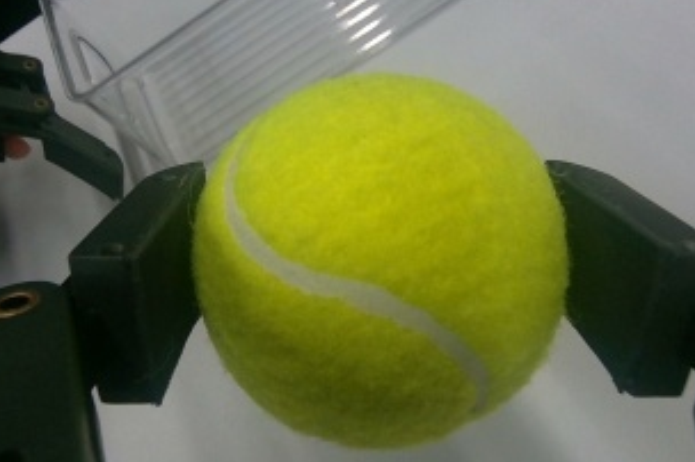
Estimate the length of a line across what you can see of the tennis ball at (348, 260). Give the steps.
Real size ≈ 6.3 cm
Endpoints: (195, 260), (565, 260)
Size in pixels = 565 - 195 = 370 px
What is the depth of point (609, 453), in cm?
15.3
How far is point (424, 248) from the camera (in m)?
0.071
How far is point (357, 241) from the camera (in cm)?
7.1
